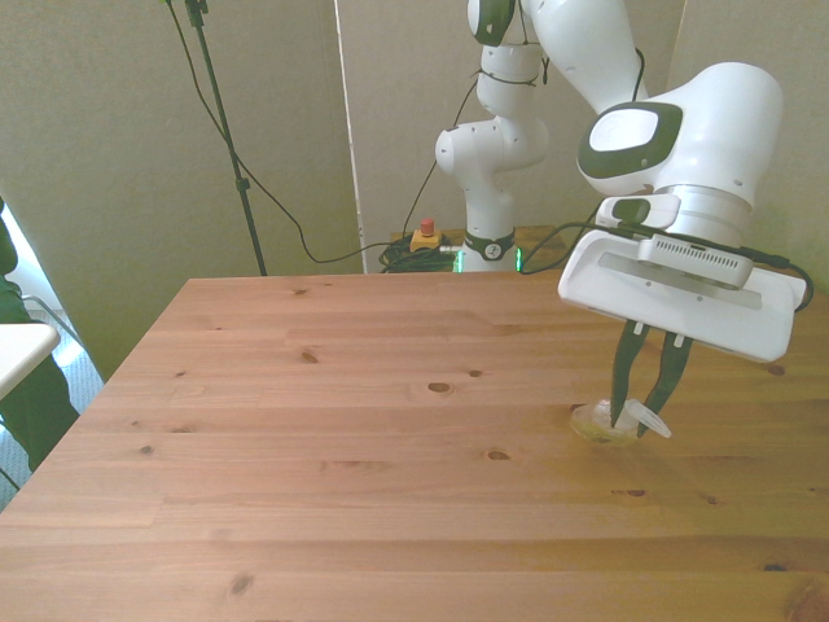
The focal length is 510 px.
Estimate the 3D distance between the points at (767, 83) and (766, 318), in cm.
20.4
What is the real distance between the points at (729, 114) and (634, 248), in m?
0.136
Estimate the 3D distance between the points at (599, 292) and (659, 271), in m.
0.057
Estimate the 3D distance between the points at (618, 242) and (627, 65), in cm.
29.2
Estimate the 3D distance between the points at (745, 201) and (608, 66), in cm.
28.2
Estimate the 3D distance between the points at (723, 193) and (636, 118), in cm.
11.1
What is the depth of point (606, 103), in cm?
65.1
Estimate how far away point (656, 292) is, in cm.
46.4
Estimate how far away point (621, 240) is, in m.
0.472
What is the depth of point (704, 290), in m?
0.455
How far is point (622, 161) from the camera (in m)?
0.493
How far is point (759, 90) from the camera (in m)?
0.439
